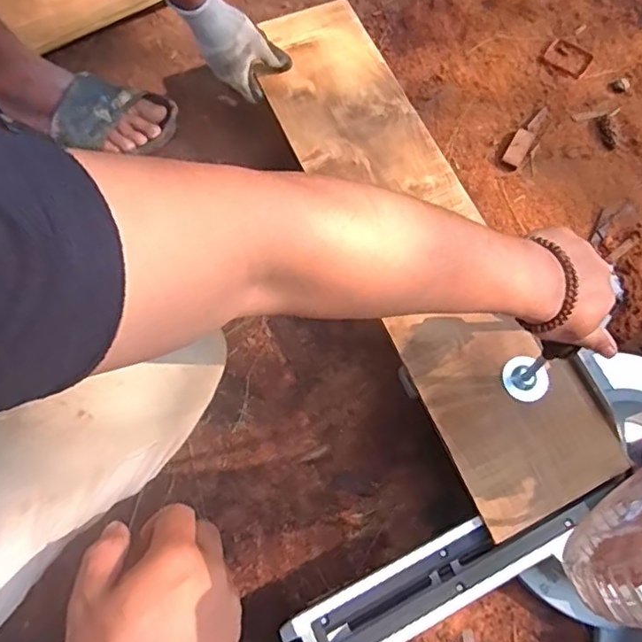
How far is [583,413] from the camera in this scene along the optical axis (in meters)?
0.632

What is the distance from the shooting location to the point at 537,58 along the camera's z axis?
3.056 feet

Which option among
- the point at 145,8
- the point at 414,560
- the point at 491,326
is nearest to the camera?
the point at 414,560

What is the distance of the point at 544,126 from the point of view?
0.871 m

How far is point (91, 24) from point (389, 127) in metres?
0.516

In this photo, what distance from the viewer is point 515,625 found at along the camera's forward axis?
0.649 meters

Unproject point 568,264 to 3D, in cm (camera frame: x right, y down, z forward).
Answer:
(18.5, -4.2, 41.8)

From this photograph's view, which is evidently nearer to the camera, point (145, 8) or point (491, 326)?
point (491, 326)

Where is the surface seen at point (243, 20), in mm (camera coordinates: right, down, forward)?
(-92, -363, 701)

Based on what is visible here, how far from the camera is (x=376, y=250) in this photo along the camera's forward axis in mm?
302

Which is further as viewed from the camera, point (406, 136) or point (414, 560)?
point (406, 136)

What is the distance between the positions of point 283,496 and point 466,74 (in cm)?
69.6

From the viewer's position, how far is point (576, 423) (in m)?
0.629

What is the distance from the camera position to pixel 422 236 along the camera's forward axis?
32.3cm

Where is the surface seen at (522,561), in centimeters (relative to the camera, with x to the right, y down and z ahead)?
(20.6, 24.3, 59.7)

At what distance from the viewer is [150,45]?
37.11 inches

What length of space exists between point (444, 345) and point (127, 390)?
36.9 cm

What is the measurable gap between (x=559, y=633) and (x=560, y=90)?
30.49 inches

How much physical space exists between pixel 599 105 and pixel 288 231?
0.831m

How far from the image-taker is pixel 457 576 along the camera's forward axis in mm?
602

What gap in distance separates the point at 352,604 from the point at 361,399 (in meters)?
0.228

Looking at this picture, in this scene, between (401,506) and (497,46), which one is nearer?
(401,506)

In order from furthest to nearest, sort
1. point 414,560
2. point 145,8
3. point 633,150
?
point 145,8
point 633,150
point 414,560
